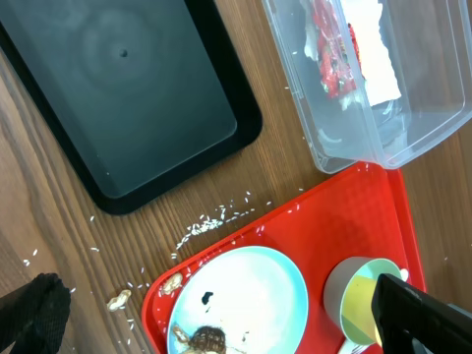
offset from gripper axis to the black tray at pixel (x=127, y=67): 9.2 centimeters left / 3.1 centimeters up
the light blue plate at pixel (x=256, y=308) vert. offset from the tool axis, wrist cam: 24.5 centimeters down
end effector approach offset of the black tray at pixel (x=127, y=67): 26.1 centimeters
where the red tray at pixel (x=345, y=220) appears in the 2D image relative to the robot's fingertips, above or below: above
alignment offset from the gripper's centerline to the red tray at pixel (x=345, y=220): 17.7 centimeters right / 18.1 centimeters down
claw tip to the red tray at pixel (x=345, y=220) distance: 39.8 centimeters
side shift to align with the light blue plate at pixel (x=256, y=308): 4.4 centimeters right
